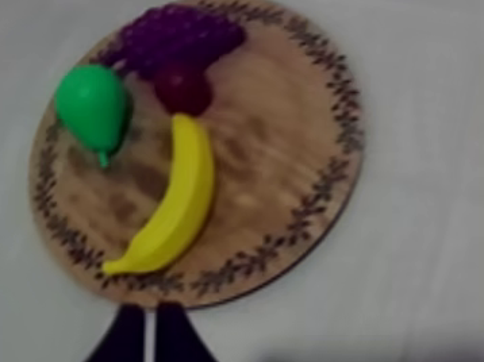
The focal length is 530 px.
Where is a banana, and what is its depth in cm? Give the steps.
Position in the image: (173, 204)
Endpoints: (139, 273), (207, 131)
Size in pixels = sqrt((207 - 139)^2 + (273 - 131)^2) = 157 px
True size: about 12.3 cm
Distance = focal length * true size / size in pixels = 530 * 12.3 / 157 = 41.5 cm
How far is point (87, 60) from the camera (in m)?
0.509
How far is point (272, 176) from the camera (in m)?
0.397
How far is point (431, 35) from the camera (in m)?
0.390
